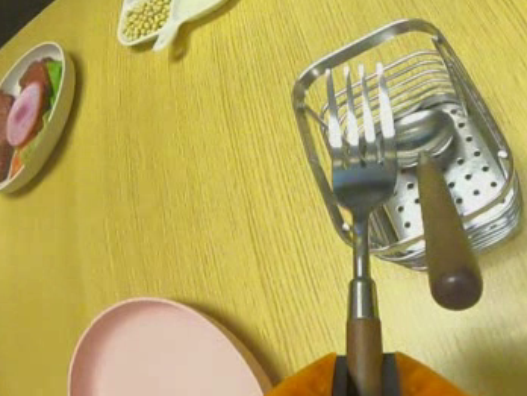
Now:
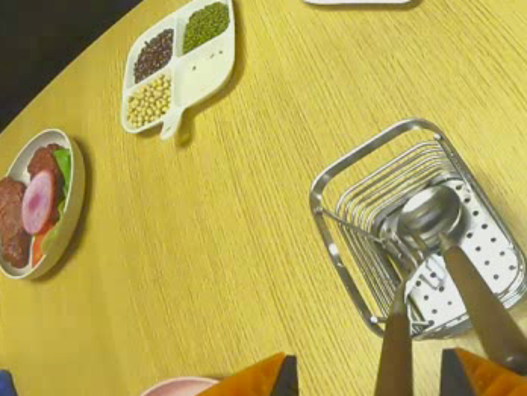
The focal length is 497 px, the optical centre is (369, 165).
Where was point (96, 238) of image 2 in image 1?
[76, 152]
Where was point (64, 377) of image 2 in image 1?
[27, 297]
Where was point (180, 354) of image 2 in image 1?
[146, 274]
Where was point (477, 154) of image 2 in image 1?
[477, 80]
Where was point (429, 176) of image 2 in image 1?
[423, 95]
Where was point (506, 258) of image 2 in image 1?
[496, 190]
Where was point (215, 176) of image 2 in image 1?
[205, 91]
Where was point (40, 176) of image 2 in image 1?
[29, 89]
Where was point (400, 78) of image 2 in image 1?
[405, 3]
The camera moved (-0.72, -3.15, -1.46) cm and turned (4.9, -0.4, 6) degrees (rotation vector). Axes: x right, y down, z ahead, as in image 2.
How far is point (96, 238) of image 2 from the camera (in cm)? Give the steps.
In image 1: (76, 152)
Lens distortion: too large to triangulate
Estimated depth: about 44.7 cm
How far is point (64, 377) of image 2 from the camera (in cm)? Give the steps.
In image 1: (27, 297)
Lens distortion: too large to triangulate
Estimated depth: about 39.8 cm
